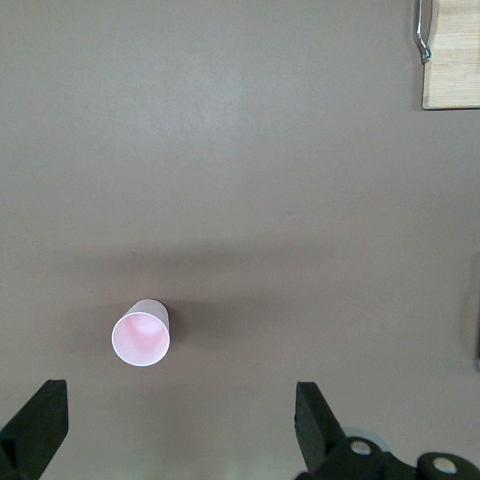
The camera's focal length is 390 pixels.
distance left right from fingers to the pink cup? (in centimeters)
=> Left by 8.9 cm
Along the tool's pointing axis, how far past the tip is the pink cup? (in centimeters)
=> 40.1 cm
